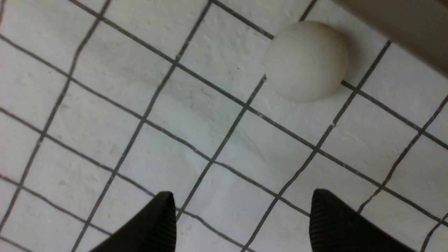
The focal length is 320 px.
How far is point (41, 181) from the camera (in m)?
0.198
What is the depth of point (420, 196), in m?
0.194
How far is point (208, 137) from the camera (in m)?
0.189
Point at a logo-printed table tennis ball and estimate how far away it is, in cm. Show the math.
Pixel: (307, 55)
Edges: (265, 64), (348, 58)
Apparent span = sqrt((348 - 265)^2 + (64 - 58)^2) = 83 px
Real span ≈ 3.9 cm
Depth = focal length * real span / apparent span = 320 * 3.9 / 83 = 15.0 cm
